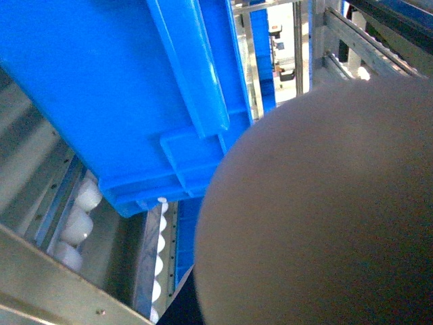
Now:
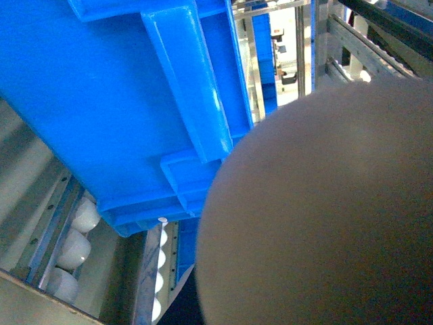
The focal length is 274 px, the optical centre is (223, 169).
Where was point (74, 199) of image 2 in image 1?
[77, 178]
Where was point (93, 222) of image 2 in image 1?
[94, 201]
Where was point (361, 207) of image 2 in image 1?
on the gripper
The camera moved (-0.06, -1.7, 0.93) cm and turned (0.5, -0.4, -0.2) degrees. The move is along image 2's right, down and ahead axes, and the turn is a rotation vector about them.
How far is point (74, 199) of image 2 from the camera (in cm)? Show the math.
In image 1: (77, 178)
Lens distortion: small
Corrected for the turn = (77, 178) rotated by (-0.5, 0.4, 0.2) degrees = (79, 180)
Disparity in y = 180 - 199 = -19 px
Pixels from centre = 180 - 169 = 11 px
Depth = (focal length * move down - pixels from centre * move ahead) / disparity = (274 * (-1.7) - 11 * 0.93) / (-19) = (-465.8 - 10.23) / (-19) = -476.03 / (-19) = 25.1 cm
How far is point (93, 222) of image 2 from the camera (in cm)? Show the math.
In image 1: (94, 201)
Lens distortion: small
Corrected for the turn = (94, 201) rotated by (-0.5, 0.4, 0.2) degrees = (96, 203)
Disparity in y = 203 - 222 = -19 px
Pixels from centre = 203 - 169 = 34 px
Depth = (focal length * move down - pixels from centre * move ahead) / disparity = (274 * (-1.7) - 34 * 0.93) / (-19) = (-465.8 - 31.62) / (-19) = -497.42 / (-19) = 26.2 cm
